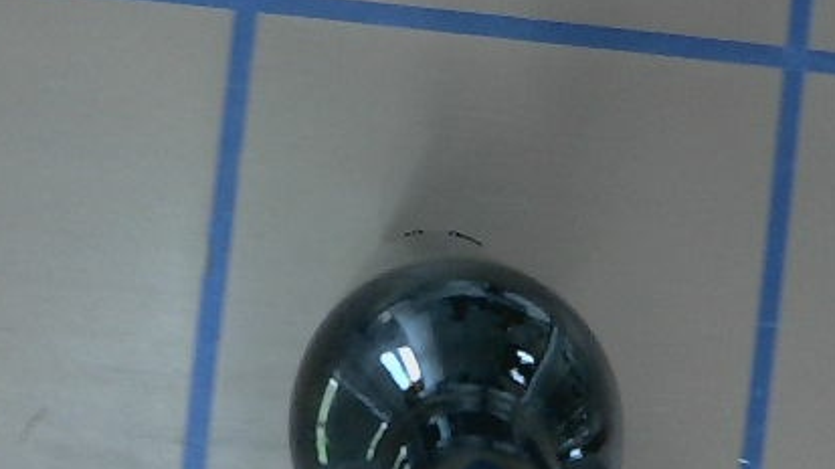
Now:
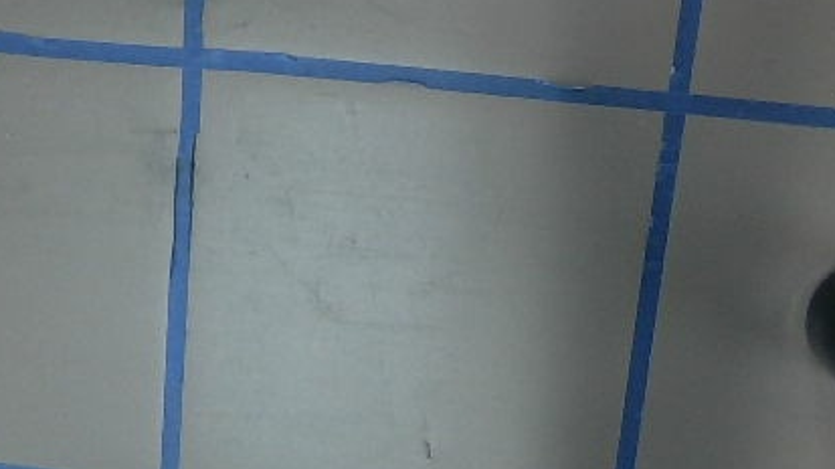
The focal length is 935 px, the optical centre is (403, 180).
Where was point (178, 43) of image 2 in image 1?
out of view
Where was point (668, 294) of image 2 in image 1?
out of view
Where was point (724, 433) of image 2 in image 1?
out of view
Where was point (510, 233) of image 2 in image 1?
out of view
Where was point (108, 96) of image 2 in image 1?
out of view
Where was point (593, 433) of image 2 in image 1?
out of view
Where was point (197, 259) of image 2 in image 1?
out of view
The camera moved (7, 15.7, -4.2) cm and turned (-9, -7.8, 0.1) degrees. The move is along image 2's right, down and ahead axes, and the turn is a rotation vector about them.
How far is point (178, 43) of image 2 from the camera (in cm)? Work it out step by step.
Match in image 1: out of view, so can't triangulate
Estimated depth: about 46.9 cm
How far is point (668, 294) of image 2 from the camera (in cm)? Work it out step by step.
Match in image 1: out of view, so can't triangulate
Estimated depth: about 47.0 cm
